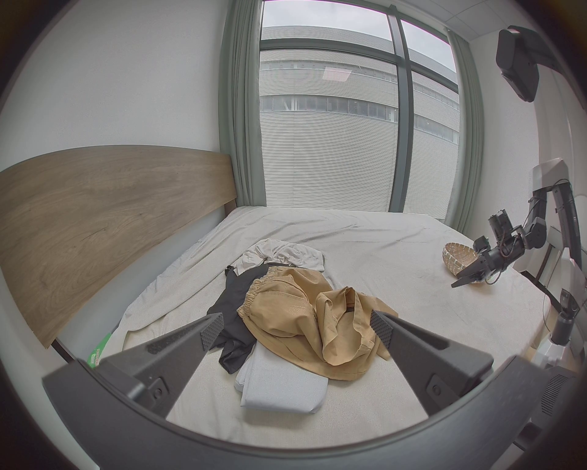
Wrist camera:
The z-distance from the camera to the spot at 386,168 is 1392 mm.
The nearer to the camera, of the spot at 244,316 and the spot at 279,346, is the spot at 279,346.
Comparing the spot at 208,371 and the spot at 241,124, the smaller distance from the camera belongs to the spot at 208,371.
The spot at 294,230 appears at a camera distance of 910 mm.
